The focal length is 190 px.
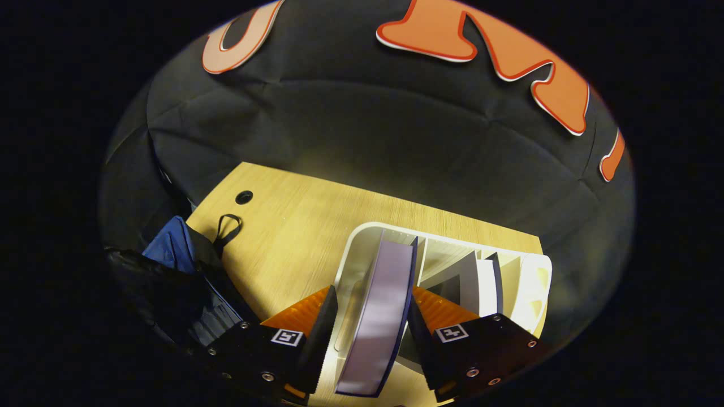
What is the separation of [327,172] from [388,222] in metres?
0.209

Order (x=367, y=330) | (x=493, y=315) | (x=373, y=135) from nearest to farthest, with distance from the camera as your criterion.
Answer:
(x=493, y=315) < (x=367, y=330) < (x=373, y=135)

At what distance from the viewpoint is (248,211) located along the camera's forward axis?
39.8 cm

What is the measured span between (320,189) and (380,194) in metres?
0.162

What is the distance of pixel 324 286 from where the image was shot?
0.305 meters

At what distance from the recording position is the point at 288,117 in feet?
0.944

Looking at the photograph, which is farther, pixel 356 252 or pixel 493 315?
pixel 356 252

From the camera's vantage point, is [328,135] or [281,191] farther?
[281,191]

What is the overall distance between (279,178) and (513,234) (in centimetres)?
76.6

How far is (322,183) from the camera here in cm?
48.6

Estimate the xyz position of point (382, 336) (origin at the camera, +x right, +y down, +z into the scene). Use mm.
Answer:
(13, 100, 94)

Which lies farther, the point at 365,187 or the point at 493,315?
the point at 365,187

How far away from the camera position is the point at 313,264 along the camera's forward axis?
0.333 meters

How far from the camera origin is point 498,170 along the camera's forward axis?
10.29 inches

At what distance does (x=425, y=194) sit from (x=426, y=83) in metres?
0.293

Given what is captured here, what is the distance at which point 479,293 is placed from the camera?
0.108 meters

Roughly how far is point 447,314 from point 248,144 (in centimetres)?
55.8

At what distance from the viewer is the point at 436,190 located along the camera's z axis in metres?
0.386

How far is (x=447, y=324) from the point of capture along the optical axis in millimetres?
73

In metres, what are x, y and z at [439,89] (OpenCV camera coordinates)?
(0.100, -0.177, 0.174)

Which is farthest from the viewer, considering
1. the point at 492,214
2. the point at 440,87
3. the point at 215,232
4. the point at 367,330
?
the point at 492,214

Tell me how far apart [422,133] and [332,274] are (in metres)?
0.327

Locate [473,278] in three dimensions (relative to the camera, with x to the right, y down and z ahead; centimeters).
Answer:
(9.6, 7.1, 12.5)
